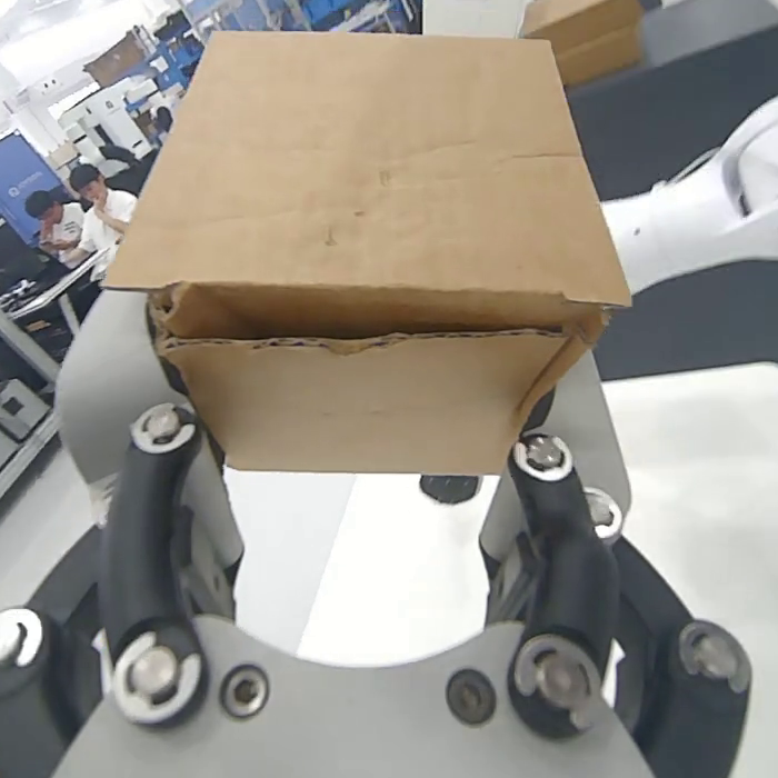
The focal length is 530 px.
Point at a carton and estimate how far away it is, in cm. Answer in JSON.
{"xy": [362, 263], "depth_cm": 8.5}
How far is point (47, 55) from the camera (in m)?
6.97
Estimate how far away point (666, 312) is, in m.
1.32
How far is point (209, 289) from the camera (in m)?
0.09
